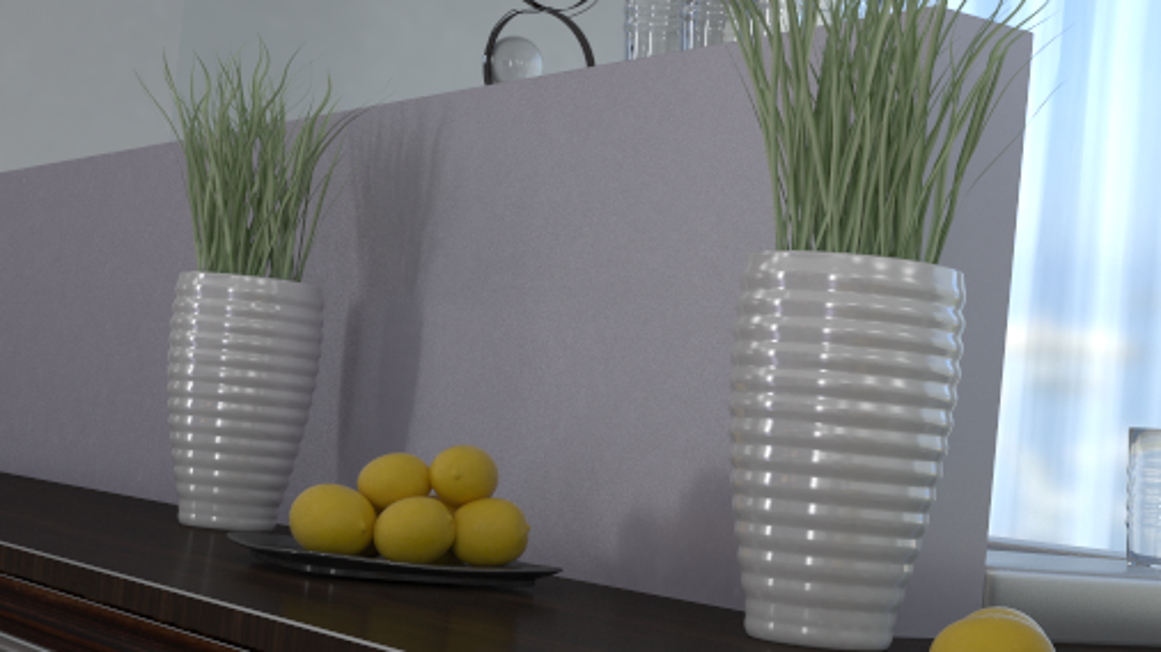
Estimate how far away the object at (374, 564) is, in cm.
156.1
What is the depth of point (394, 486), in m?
1.534
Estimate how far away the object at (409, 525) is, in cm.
151.9
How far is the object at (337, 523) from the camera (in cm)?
153.4
